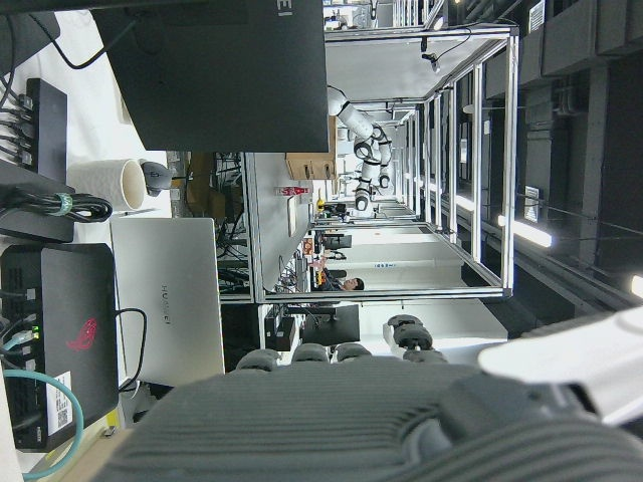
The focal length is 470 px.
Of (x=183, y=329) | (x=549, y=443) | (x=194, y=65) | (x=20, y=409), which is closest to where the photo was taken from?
(x=549, y=443)

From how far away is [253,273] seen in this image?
1.84 meters

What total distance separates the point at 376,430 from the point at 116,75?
778mm

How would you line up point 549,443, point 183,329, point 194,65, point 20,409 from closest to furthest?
point 549,443 < point 20,409 < point 194,65 < point 183,329

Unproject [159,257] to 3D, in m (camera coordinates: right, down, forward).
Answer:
(-0.288, 0.023, 0.820)

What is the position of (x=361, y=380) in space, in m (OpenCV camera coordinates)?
(0.008, 0.029, 0.099)

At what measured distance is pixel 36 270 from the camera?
23.92 inches

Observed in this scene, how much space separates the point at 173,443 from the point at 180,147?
802 mm

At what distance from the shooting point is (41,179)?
1.986 feet

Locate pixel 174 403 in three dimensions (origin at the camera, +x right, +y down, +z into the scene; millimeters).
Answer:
(-31, 33, 96)

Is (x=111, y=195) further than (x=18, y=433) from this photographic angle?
Yes

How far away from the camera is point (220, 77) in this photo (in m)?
0.70

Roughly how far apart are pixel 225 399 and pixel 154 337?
0.83 meters

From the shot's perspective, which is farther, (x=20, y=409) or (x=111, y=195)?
(x=111, y=195)

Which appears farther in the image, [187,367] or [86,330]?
[187,367]

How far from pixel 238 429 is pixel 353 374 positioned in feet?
0.09

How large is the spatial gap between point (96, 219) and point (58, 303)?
12.7 centimetres

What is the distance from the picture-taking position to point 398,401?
0.09m

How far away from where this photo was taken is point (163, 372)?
2.892 feet

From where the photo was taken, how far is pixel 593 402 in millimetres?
90

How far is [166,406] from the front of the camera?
9.5cm

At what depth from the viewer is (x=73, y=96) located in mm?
708
